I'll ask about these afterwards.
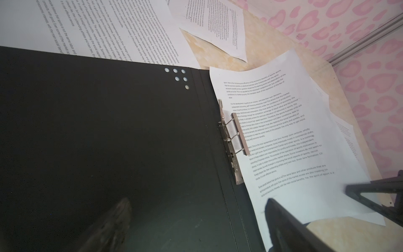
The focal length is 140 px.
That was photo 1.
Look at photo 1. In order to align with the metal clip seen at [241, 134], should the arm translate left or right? right
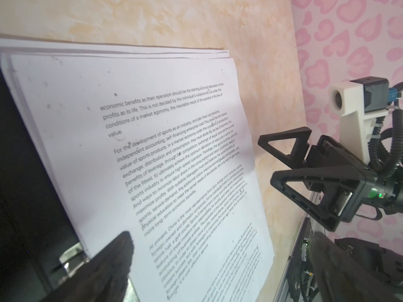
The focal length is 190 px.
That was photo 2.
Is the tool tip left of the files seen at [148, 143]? no
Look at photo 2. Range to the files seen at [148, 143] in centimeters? 14.7 centimeters
